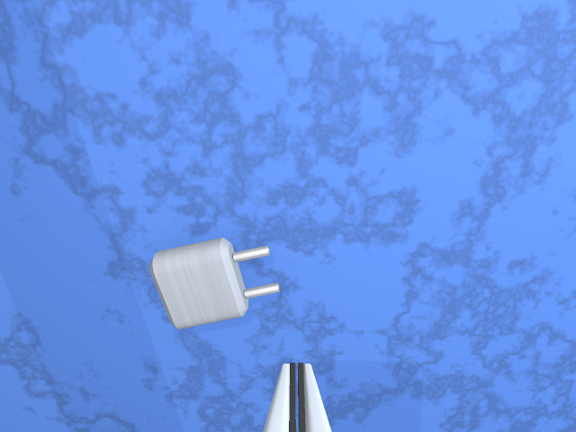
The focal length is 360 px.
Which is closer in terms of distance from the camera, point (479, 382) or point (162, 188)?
point (162, 188)

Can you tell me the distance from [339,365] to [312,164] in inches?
4.28

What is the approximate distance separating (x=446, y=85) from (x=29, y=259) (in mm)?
195

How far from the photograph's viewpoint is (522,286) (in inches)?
6.92

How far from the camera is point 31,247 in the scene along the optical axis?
16.3 centimetres

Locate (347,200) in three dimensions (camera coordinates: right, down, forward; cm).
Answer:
(2.6, -0.7, 15.8)

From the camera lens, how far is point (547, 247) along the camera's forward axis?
0.169 meters

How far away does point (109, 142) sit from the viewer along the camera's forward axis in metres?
0.147

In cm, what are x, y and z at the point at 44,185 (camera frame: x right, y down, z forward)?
(-10.3, -1.3, 15.3)

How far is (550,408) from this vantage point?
204 millimetres

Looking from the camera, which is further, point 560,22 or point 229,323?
point 229,323

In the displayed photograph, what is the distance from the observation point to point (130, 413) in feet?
0.654

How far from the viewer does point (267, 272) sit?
17.0cm

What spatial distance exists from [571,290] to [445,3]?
0.147 metres

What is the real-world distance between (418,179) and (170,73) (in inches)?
4.30

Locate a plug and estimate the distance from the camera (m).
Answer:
(205, 282), 0.153 m

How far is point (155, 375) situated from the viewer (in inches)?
7.50

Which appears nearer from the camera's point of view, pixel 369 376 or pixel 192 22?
pixel 192 22
